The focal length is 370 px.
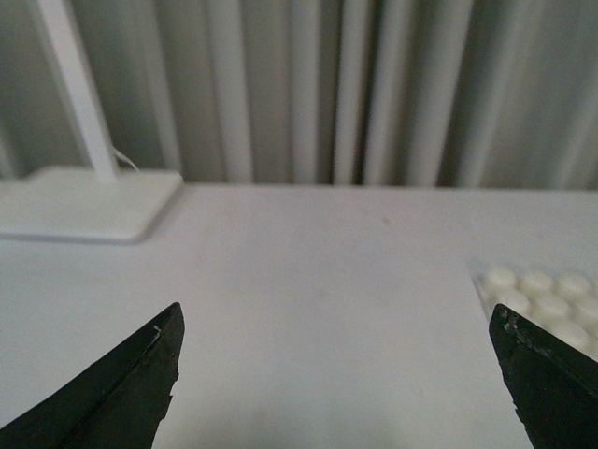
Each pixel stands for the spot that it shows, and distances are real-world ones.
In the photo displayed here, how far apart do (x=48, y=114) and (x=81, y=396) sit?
597mm

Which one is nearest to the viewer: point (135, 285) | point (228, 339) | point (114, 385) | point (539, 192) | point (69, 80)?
point (114, 385)

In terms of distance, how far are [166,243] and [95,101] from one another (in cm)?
20.2

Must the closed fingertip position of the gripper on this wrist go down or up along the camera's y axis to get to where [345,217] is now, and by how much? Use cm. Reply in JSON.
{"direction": "up", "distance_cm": 3.7}

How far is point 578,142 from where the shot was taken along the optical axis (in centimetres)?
50.3

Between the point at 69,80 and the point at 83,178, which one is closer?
the point at 69,80

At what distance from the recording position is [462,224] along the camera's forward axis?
450mm

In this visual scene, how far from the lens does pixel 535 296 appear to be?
0.34m

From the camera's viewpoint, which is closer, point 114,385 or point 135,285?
point 114,385

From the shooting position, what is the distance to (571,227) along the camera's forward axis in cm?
44.5

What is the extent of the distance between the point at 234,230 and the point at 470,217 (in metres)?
0.29

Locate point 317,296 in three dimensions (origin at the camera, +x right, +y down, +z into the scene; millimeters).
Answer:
(16, 62, 341)

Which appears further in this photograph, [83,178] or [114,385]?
[83,178]

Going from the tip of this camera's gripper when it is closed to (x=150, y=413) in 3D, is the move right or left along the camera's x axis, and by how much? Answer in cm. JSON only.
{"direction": "left", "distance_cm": 4.1}

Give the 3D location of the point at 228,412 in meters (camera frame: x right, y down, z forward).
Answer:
(-0.047, 0.123, 0.247)

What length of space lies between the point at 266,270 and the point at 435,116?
30.7cm

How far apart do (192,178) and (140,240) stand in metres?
0.20

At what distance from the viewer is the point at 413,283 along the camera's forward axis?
357mm

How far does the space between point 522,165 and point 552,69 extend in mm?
135

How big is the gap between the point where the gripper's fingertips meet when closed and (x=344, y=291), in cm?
25.2

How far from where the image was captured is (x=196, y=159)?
0.57m

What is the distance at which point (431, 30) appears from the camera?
17.72 inches

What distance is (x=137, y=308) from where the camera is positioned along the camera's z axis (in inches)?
12.78

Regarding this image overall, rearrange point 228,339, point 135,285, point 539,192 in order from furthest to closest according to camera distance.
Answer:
1. point 539,192
2. point 135,285
3. point 228,339

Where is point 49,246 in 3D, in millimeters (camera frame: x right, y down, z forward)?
(-271, 19, 399)

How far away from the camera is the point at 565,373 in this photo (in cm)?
7.4

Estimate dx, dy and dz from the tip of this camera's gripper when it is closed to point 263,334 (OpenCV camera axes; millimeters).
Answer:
(-37, 63, 203)
